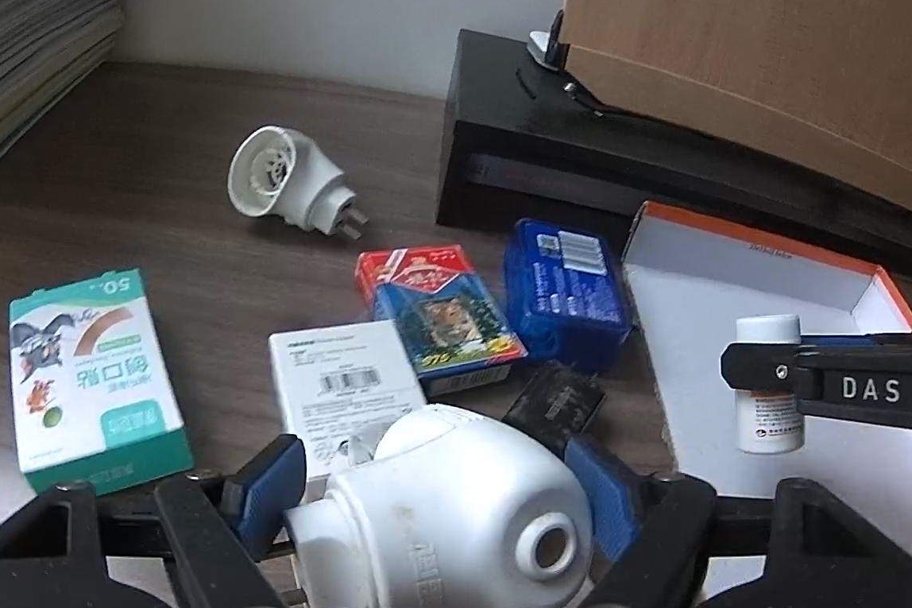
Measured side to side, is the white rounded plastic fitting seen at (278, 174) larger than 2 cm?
Yes.
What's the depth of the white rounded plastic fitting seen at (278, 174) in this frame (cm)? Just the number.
32.3
